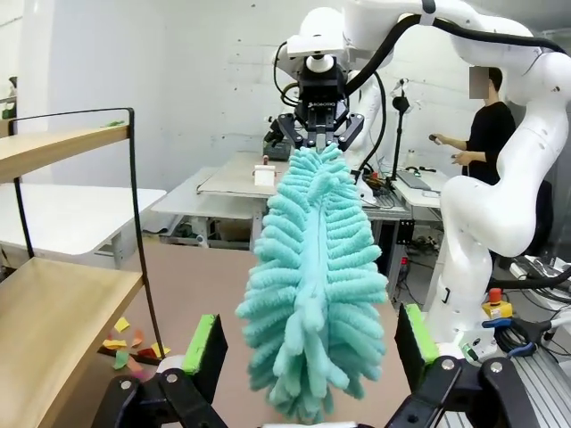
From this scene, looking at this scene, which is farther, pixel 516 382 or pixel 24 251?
pixel 24 251

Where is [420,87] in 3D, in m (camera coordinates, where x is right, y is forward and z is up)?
(1.299, 2.891, 1.446)

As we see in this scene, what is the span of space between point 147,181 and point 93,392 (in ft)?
8.817

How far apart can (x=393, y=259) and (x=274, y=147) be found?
0.957 m

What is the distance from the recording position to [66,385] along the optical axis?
0.196 meters

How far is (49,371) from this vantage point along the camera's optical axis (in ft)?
0.651

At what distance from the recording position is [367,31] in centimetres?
43.8

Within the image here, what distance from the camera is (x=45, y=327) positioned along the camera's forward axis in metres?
0.246

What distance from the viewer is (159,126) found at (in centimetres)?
281.8

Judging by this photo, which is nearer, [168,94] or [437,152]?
[168,94]

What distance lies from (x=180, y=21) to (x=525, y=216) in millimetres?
3263

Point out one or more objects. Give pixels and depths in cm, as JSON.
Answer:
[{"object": "shelf boards", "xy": [53, 312], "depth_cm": 26.9}]

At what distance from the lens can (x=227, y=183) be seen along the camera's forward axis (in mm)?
1684

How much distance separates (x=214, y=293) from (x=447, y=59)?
11.078 feet

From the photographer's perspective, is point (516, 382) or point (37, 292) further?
point (37, 292)

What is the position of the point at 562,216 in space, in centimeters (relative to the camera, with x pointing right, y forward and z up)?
(247.8, 222.7, 12.5)

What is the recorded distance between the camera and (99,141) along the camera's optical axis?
0.841 ft

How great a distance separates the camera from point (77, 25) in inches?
49.56
